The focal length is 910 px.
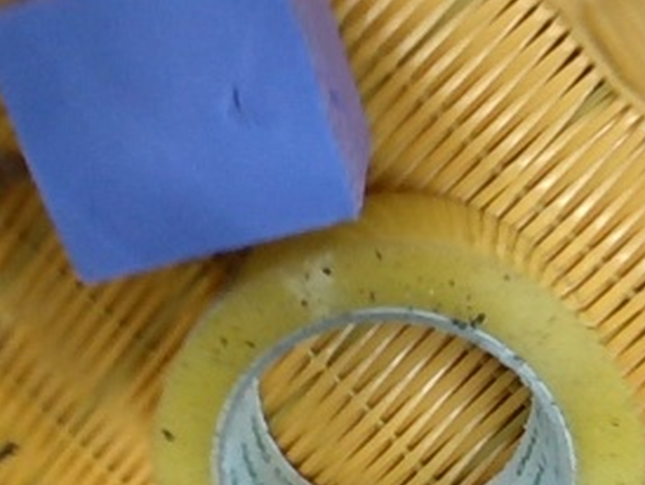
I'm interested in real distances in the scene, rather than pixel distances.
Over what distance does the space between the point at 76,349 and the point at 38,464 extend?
40 mm

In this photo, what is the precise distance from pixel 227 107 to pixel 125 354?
10.4cm

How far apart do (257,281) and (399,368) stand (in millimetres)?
65

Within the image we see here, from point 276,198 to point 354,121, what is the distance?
0.104 ft

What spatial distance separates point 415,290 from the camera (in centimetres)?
19.1

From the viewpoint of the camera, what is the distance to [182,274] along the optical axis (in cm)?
24.4

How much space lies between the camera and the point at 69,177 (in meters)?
0.182

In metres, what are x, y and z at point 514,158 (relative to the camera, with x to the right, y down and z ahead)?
(0.047, -0.021, 0.226)

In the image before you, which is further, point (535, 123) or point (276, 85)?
point (535, 123)

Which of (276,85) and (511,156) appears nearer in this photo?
(276,85)

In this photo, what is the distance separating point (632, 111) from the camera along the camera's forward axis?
218 mm

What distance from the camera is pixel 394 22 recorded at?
0.715 feet

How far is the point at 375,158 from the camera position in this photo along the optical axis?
0.228 m

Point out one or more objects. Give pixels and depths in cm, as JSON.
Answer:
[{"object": "tape", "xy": [599, 453], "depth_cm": 19.6}, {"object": "purple cube", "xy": [170, 92], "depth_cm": 17.5}]

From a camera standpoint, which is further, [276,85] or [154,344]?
[154,344]

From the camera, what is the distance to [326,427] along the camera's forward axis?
255mm

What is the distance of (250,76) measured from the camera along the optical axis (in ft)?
0.568

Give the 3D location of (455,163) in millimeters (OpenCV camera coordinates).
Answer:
(33, -20, 228)
